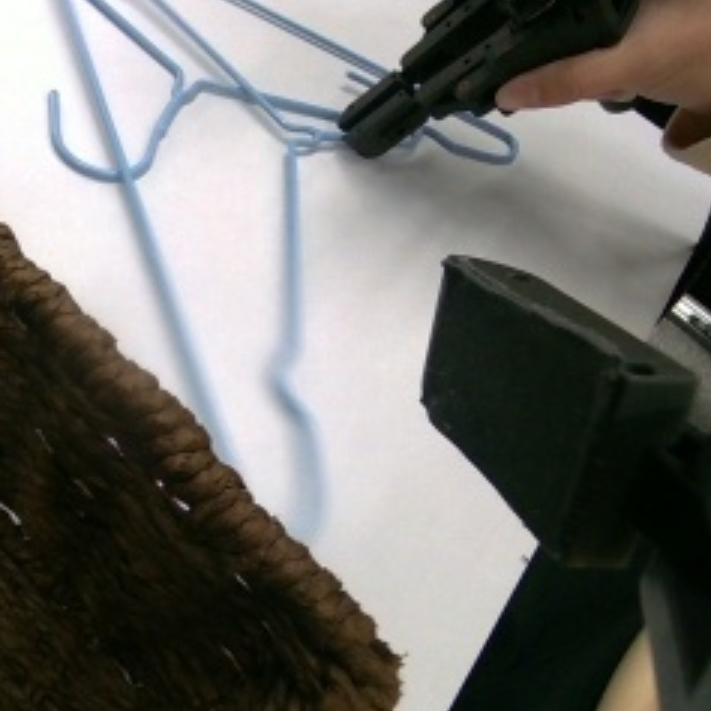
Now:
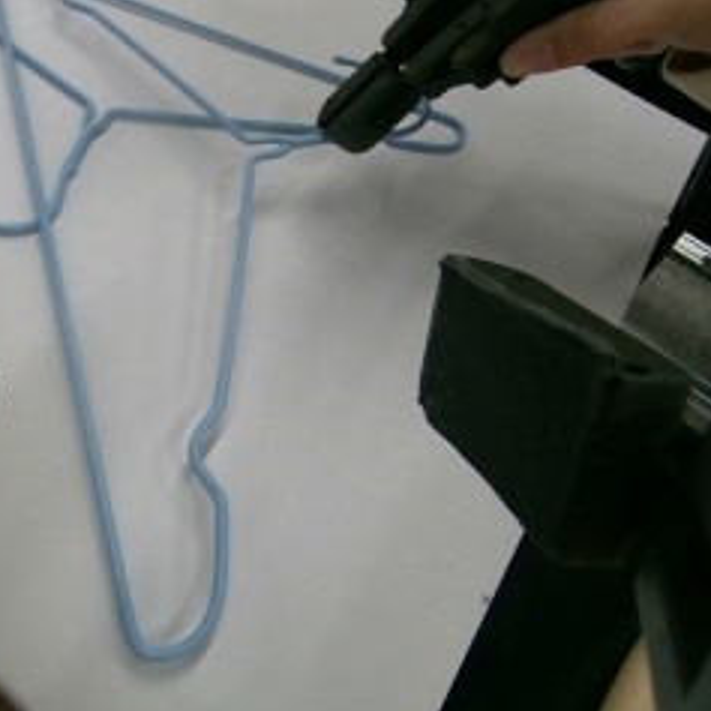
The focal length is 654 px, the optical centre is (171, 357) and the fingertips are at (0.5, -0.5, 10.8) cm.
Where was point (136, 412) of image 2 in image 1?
[226, 347]
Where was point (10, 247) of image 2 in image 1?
[102, 191]
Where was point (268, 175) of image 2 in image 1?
[317, 161]
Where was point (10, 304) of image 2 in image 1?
[106, 241]
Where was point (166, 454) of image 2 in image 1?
[253, 384]
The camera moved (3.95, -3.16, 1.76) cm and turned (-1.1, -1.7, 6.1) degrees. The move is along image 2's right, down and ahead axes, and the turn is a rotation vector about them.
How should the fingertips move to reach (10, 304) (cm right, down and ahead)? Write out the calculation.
Same point in image 1: (106, 241)
Lens distortion: small
With the camera's turn undone = (106, 241) rotated by (1.1, 1.7, -6.1) degrees = (113, 235)
Shift in x = 113 - 10 = 103 px
Pixels from centre = 113 - 171 = -58 px
Depth = (focal length × move right - pixels from centre × move ahead) / shift = (654 × 3.95 - (-58) × 1.76) / 103 = (2583.3 - (-102.08)) / 103 = 2685.38 / 103 = 26.1 cm
Right of the camera = (x - centre x) × depth / focal length = (10 - 171) × 26.1 / 654 = -6.4 cm
Down from the camera = (y - centre y) × depth / focal length = (304 - 357) × 26.1 / 654 = -2.1 cm
Offset = (right, down, depth) - fingertips = (-6.4, -2.1, 26.1) - (0.5, -0.5, 10.8) = (-6.9, -1.6, 15.3) cm
Would closing now pinch that exact spot? no
